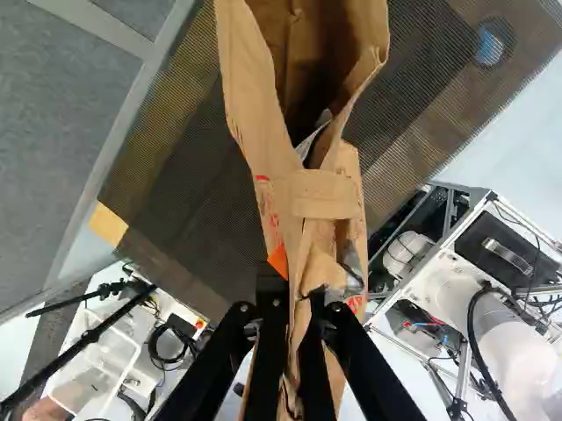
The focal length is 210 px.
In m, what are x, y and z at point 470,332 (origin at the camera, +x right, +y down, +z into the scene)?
(0.410, 0.260, 0.466)

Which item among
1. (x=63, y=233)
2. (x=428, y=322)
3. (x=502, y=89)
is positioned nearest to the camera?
(x=502, y=89)

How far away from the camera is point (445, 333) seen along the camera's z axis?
726 millimetres

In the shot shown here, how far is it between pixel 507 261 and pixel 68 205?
1270 mm

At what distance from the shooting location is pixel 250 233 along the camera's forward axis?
564 millimetres

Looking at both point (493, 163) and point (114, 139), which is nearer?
point (114, 139)

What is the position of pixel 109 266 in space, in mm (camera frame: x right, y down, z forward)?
(-819, 216, 939)

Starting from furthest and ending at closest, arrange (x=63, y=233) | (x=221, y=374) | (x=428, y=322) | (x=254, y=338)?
(x=428, y=322)
(x=63, y=233)
(x=254, y=338)
(x=221, y=374)

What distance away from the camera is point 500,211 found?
1.900 ft

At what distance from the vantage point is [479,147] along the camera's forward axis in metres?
1.02

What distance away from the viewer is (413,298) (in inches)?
24.51

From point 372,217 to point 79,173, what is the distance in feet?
2.41

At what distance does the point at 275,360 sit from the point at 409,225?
2.794 feet

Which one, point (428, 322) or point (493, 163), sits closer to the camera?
point (428, 322)

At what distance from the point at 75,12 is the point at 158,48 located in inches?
6.84

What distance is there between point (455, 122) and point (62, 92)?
763 mm

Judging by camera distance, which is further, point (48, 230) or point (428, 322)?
point (428, 322)

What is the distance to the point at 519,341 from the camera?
37.8 centimetres

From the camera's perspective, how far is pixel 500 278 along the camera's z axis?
629mm

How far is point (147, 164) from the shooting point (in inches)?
21.29

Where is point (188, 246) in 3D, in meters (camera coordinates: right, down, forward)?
(-0.289, 0.081, 0.597)

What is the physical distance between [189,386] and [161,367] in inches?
40.82

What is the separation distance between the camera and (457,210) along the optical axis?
0.64 meters
